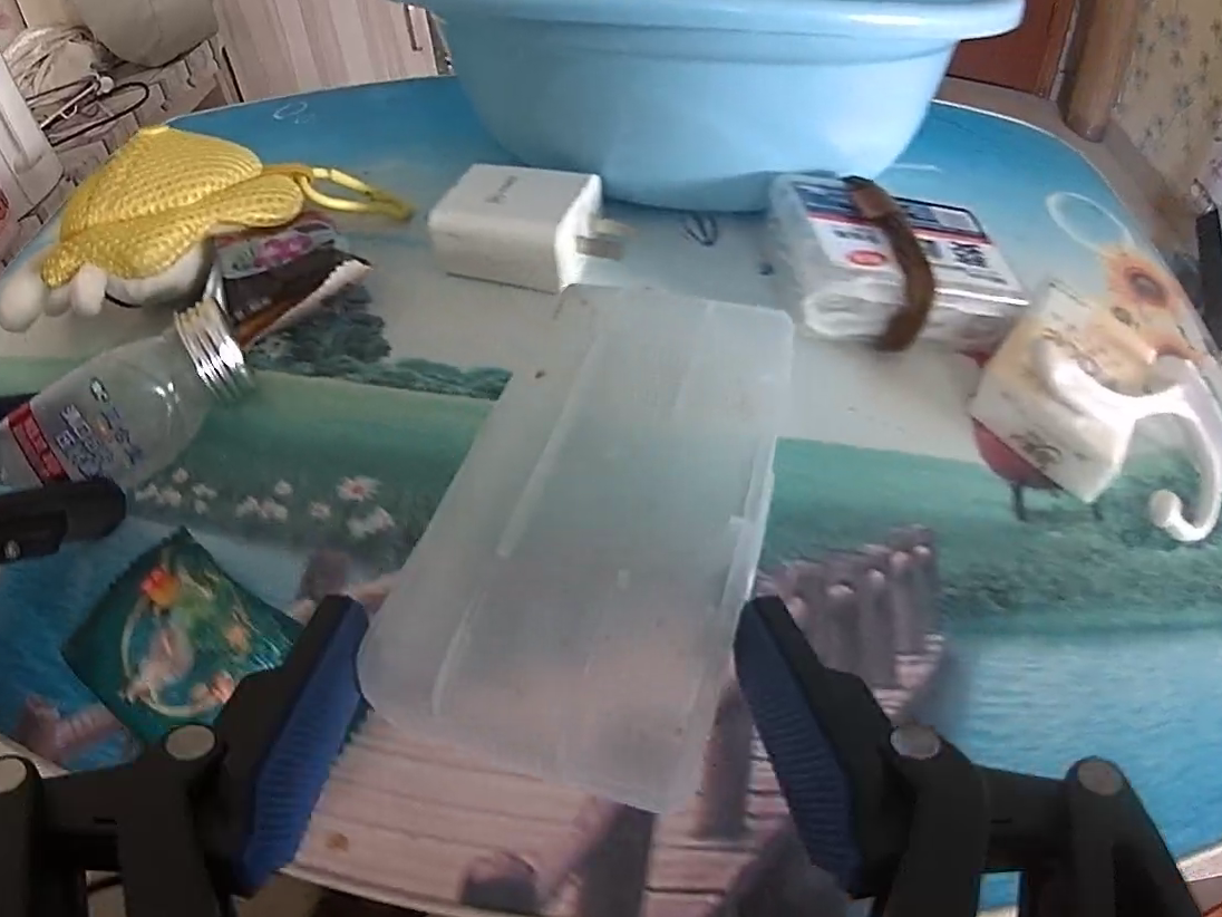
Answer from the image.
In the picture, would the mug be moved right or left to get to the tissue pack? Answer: left
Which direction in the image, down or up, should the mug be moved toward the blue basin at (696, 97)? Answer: up
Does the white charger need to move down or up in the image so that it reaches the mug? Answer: down
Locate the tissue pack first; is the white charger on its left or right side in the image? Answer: left
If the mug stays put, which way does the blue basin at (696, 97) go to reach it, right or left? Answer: right
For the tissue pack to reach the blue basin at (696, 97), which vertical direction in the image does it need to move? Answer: up
